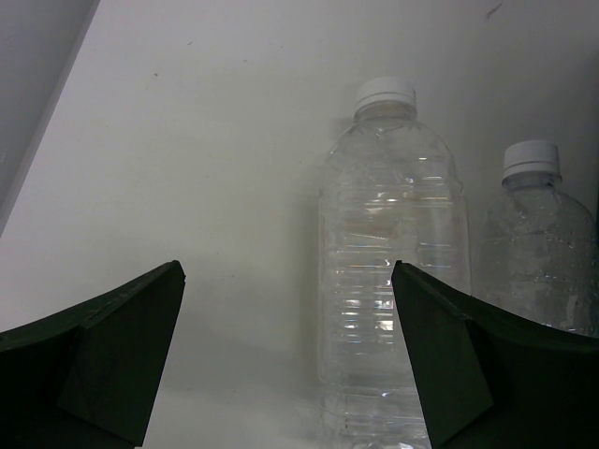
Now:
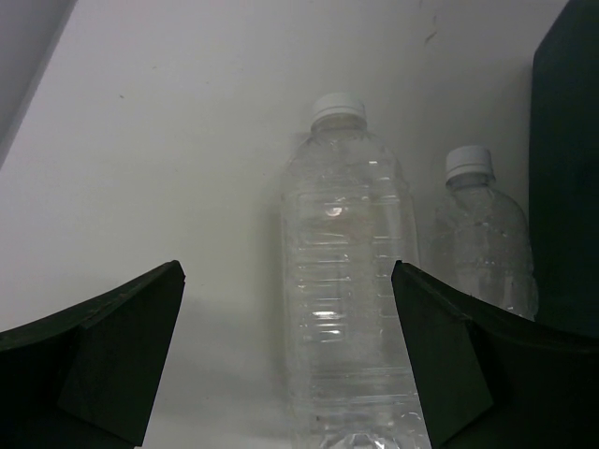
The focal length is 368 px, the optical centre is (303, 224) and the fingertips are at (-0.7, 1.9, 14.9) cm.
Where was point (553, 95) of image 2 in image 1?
out of view
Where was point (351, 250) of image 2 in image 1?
[392, 255]
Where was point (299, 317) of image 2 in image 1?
[333, 322]
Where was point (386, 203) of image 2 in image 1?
[435, 205]
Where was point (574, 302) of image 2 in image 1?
out of view
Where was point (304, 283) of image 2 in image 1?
[340, 288]
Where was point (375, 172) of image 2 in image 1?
[425, 170]
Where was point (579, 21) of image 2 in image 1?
out of view
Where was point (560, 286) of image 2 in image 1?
out of view
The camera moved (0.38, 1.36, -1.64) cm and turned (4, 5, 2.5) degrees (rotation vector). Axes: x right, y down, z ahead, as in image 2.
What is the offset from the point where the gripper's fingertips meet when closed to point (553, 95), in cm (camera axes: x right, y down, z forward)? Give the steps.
Same point in image 1: out of view, so can't triangulate
Depth ~ 25.5 cm
Right of the camera ~ 17.6 cm
Down from the camera ~ -9.1 cm
From the fingertips = (right, down, depth) - fingertips = (17.6, -9.1, 25.5) - (-0.7, 1.9, 14.9) = (18.3, -11.0, 10.6) cm
Between the fingers? no
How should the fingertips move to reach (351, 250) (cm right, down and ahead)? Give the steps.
Same point in image 1: (392, 255)
Lens distortion: small
Without the rotation = (392, 255) rotated by (-4, -5, -2.5) degrees = (361, 277)
Parallax in y = 277 - 250 = 27 px
Pixels from centre = 277 - 224 = 53 px
Depth = (focal length * move down - pixels from centre * move ahead) / parallax = (368 * 1.36 - 53 * (-1.64)) / 27 = (500.48 - (-86.92)) / 27 = 587.4 / 27 = 21.8 cm
Right of the camera = (x - centre x) * depth / focal length = (351 - 303) * 21.8 / 368 = 2.8 cm
Down from the camera = (y - centre y) * depth / focal length = (250 - 224) * 21.8 / 368 = 1.5 cm
From the fingertips = (right, down, depth) - fingertips = (2.8, 1.5, 21.8) - (-0.7, 1.9, 14.9) = (3.5, -0.4, 6.9) cm
Between the fingers? no
